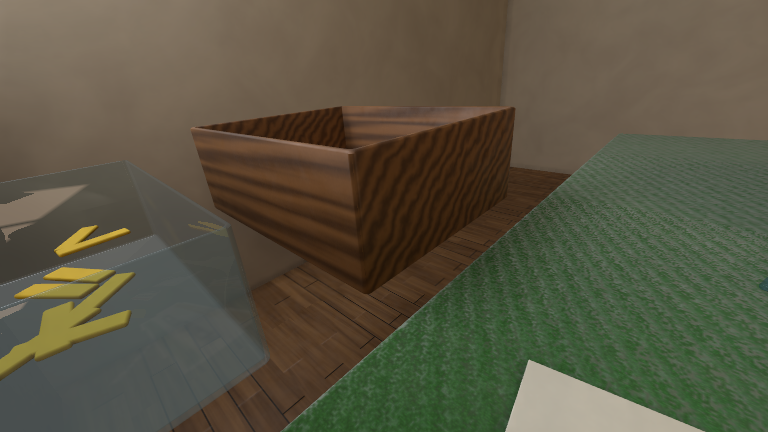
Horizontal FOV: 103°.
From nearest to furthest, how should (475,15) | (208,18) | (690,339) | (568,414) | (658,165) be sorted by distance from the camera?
1. (568,414)
2. (690,339)
3. (658,165)
4. (208,18)
5. (475,15)

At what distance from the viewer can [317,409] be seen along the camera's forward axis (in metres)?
0.308

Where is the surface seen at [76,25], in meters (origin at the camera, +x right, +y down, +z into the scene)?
(-1.014, -0.628, 1.013)

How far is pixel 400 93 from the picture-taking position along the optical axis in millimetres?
2197

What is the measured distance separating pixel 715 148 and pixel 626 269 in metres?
1.007

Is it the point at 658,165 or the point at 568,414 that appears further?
the point at 658,165

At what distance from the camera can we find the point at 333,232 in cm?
46.4

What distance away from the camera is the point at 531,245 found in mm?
564

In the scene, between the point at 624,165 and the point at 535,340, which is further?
the point at 624,165

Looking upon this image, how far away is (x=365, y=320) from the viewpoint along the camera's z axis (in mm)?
1429

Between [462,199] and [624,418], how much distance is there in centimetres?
40.0

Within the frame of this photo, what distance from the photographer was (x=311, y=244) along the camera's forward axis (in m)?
0.528

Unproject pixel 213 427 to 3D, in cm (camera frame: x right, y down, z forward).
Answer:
(-56.7, 70.4, 102.3)

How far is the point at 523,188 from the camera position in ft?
9.364

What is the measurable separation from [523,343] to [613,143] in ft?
3.999

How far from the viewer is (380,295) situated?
5.205 feet

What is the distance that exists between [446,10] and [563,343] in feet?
8.679

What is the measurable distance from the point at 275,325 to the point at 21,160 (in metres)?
1.058

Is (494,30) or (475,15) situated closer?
(475,15)

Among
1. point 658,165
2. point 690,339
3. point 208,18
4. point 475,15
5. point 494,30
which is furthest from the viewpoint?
point 494,30

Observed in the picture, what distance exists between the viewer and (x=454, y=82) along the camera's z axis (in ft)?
8.690

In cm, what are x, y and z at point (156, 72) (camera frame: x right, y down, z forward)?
(-88.0, -55.5, 118.9)

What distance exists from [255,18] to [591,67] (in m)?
2.789
